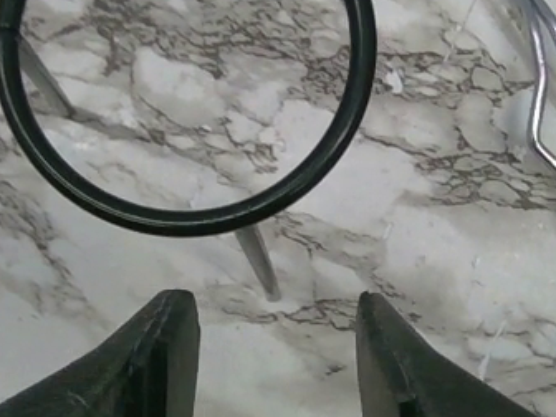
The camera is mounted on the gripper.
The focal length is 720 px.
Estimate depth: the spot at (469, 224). about 273 mm
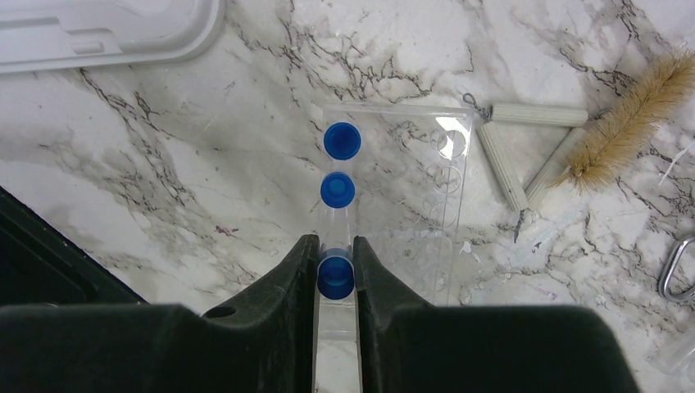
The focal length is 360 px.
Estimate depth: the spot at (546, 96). about 207 mm
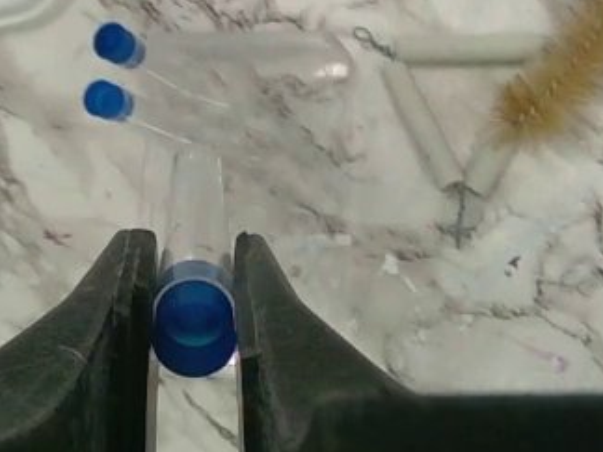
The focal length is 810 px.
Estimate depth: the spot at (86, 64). about 367 mm
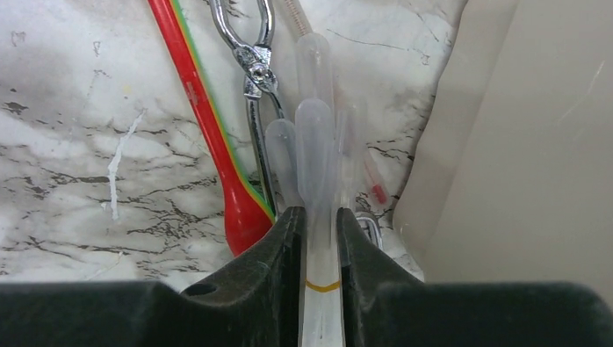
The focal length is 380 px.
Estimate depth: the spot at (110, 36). about 127 mm
